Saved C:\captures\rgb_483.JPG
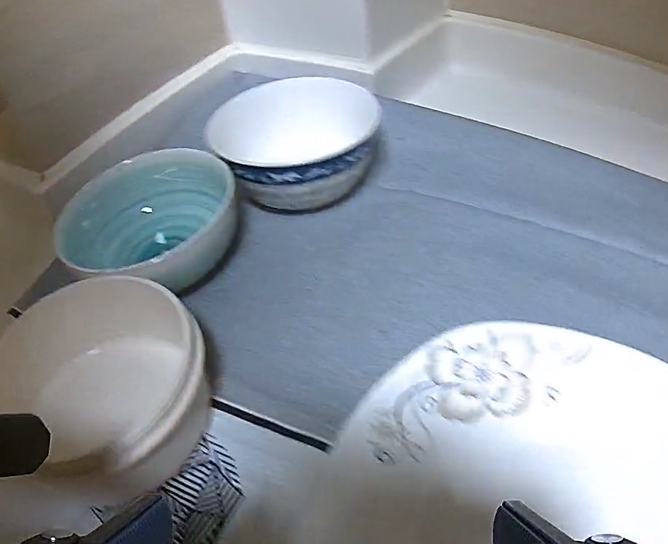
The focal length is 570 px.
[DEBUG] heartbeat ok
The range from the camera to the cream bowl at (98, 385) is 27.5 centimetres.
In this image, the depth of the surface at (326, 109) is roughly 44.1 centimetres.
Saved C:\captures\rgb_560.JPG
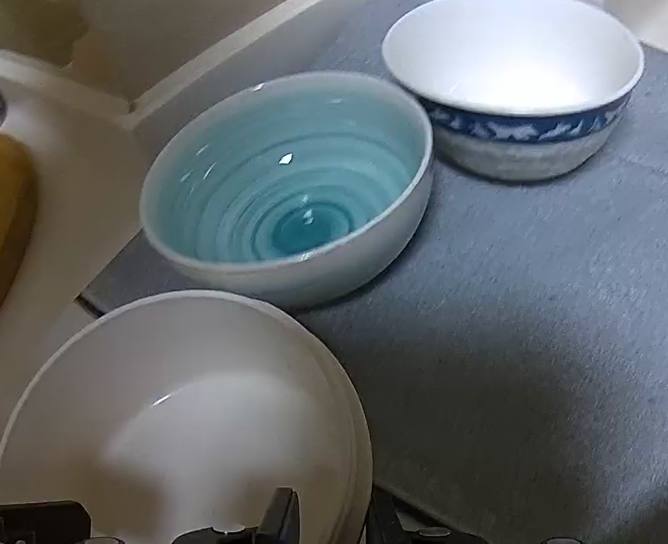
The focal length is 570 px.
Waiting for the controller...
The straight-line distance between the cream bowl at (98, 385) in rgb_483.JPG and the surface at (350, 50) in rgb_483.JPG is 34.9 centimetres.
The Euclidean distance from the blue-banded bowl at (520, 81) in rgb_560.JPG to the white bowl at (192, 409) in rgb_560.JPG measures 23.3 centimetres.
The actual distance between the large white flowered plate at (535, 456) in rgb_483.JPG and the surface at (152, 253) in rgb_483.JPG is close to 29.5 centimetres.
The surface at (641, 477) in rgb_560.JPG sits 18.6 centimetres from the camera.
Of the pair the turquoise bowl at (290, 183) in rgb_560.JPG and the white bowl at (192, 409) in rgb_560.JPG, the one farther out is the turquoise bowl.
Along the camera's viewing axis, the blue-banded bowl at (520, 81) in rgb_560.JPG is 29.2 centimetres out.
